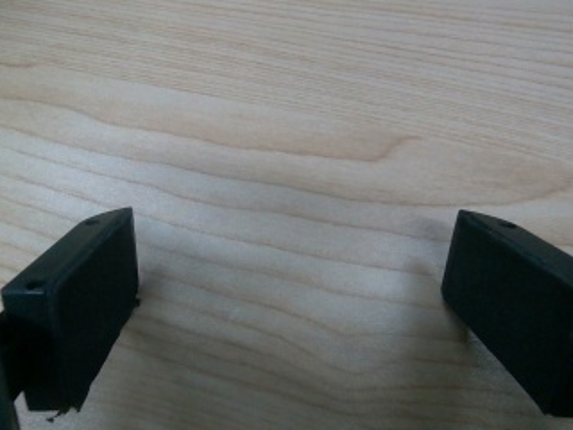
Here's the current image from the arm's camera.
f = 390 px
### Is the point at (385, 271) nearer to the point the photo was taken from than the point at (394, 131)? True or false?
True

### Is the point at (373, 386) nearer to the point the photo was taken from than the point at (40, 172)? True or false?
True

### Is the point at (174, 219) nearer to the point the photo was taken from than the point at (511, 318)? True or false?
False

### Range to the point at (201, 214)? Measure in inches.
It's 4.3 inches away.

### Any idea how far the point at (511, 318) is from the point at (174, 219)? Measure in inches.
Best guess: 3.2 inches.

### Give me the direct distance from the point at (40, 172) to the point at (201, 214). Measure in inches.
My estimate is 2.1 inches.

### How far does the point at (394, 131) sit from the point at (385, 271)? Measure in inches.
About 1.9 inches, straight-line.

